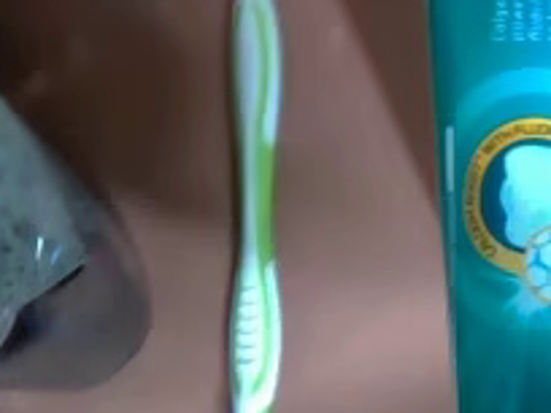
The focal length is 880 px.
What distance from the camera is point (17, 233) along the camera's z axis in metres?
0.15

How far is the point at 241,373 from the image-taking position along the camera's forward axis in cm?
23.9

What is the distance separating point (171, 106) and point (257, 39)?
30 millimetres

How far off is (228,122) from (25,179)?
0.11 meters

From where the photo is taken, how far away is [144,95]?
0.25m

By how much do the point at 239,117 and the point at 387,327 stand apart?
0.07 metres

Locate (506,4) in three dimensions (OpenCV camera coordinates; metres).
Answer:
(0.017, -0.015, 0.062)

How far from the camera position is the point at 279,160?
0.820ft

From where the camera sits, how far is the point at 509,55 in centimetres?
6.4

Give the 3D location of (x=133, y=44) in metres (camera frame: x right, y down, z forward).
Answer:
(-0.037, -0.044, 0.255)

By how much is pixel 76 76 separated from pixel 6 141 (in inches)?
4.37

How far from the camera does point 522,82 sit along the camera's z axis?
0.06 metres

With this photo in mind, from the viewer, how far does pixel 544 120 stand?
0.07 metres

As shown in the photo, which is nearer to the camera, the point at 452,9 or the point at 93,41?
the point at 452,9

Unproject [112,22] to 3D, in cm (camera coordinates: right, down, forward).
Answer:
(-4.2, -5.0, 25.6)

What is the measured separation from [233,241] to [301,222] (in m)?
0.02

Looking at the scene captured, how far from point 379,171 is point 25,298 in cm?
12.3

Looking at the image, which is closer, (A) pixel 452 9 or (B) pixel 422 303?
(A) pixel 452 9

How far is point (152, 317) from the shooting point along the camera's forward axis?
0.24 m

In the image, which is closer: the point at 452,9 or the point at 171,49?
the point at 452,9

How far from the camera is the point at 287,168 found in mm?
249
